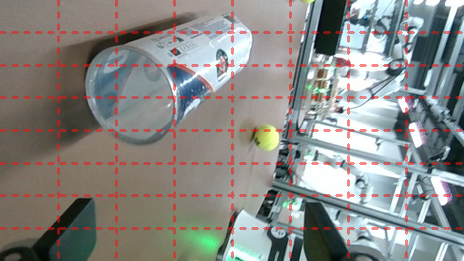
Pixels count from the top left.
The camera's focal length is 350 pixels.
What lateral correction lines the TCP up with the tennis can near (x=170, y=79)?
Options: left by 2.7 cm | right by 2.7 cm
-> left by 2.7 cm
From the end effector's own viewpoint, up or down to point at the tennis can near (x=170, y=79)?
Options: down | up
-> up
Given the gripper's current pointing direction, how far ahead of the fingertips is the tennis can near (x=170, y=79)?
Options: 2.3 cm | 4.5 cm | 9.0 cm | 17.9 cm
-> 9.0 cm
